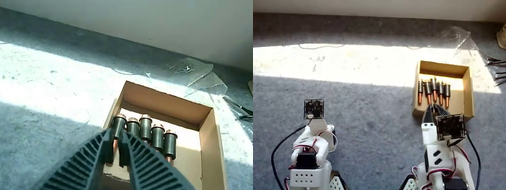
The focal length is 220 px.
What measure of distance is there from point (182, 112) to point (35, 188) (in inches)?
11.98

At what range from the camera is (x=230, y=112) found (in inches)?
16.36

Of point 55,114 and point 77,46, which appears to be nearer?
point 55,114

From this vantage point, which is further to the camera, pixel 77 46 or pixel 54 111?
pixel 77 46

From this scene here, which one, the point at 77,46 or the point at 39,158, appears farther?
the point at 77,46

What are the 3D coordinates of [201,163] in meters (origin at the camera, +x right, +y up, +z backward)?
(0.109, -0.100, -0.314)

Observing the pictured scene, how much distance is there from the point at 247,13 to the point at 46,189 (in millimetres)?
511

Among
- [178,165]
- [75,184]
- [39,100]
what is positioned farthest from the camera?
[39,100]

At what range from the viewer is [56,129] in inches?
12.05

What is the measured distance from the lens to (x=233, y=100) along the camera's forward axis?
44.4 cm

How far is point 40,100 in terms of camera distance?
1.103 ft

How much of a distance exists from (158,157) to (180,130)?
265 millimetres

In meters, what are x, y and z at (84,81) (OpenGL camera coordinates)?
(-0.075, 0.024, -0.388)

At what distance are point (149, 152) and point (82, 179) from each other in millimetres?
35

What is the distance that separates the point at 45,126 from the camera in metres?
0.306

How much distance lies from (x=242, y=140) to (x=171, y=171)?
33.4cm

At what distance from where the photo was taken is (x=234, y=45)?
506 millimetres

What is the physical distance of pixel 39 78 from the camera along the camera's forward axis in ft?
1.213

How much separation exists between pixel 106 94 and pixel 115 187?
0.171m

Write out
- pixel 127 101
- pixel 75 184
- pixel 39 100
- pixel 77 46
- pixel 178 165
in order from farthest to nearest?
pixel 77 46
pixel 127 101
pixel 39 100
pixel 178 165
pixel 75 184

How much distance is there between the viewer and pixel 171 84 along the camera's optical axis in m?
0.438

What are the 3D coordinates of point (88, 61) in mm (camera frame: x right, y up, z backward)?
(-77, 68, -433)

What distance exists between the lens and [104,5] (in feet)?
1.569
